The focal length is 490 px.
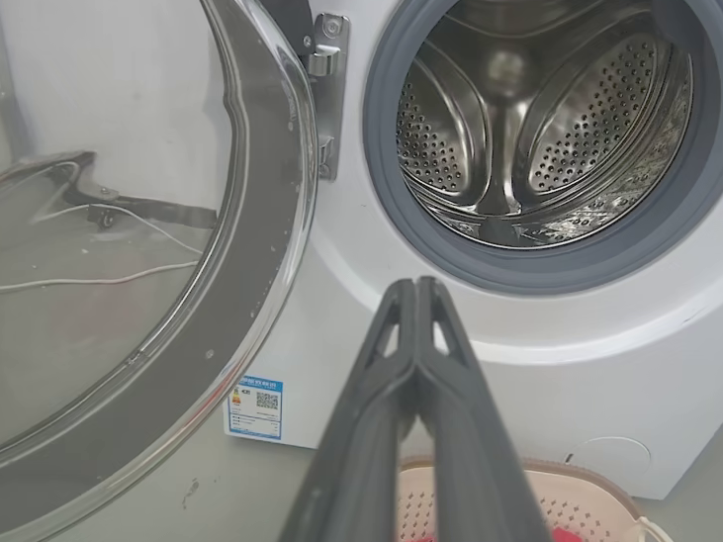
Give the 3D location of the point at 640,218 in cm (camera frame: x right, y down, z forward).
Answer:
(29.0, -5.5, 47.4)

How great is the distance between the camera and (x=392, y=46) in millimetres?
401

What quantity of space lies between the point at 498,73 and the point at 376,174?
0.411 m

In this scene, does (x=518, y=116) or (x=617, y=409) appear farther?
(x=518, y=116)

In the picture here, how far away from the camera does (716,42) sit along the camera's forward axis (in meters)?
0.350

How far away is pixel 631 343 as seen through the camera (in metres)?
0.499

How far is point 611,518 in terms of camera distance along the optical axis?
0.503 metres

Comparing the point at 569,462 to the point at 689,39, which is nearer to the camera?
the point at 689,39

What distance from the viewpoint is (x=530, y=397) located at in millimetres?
556

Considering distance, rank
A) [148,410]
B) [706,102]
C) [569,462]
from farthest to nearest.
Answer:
[569,462] → [706,102] → [148,410]

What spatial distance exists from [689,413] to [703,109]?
0.359 metres

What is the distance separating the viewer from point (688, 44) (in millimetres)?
370

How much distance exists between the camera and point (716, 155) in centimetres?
39.8

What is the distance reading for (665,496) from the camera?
630 mm

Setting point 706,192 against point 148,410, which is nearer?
point 148,410

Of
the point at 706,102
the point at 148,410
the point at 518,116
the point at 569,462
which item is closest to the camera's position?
the point at 148,410

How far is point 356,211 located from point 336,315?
11.9 centimetres

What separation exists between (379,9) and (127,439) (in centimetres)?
36.1

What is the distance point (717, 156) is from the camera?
1.306 feet

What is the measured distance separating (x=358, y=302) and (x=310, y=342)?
0.083m

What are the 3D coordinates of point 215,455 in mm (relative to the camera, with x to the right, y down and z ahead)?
(-197, 250, 688)

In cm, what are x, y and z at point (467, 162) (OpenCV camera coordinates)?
(18.1, -18.7, 82.1)
